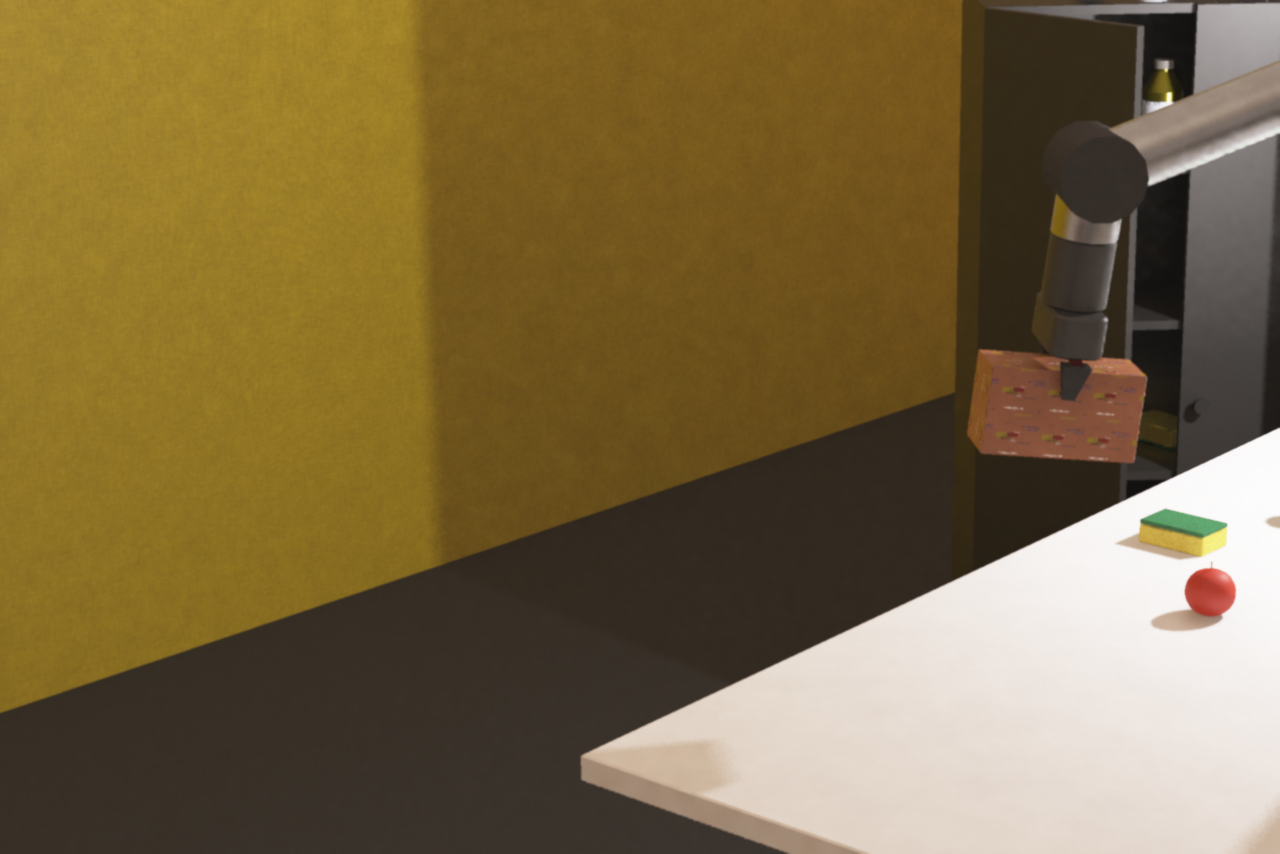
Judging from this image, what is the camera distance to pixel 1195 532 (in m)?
3.13

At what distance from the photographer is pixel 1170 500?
3.36m

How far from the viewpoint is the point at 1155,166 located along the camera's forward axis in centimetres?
263.3

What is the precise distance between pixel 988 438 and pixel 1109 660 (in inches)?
11.93

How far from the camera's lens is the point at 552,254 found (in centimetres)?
544.3

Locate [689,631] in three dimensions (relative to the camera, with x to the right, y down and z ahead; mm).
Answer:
(98, 406, 4961)

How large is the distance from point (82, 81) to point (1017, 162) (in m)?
1.71

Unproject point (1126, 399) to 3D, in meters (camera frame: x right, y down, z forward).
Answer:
(0.530, -0.030, 2.722)

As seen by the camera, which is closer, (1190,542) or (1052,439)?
(1052,439)

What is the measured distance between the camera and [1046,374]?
8.876 ft

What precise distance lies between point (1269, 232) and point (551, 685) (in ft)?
5.17

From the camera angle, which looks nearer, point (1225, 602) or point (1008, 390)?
point (1008, 390)

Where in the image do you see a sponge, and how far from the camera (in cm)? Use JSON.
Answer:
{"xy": [1183, 532], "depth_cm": 314.5}

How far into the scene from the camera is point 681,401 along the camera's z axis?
5.84 m

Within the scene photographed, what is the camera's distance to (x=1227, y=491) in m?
3.39

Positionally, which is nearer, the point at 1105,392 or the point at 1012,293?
the point at 1105,392

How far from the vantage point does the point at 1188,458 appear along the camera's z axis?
13.580 feet

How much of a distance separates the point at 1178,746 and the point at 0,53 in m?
2.64
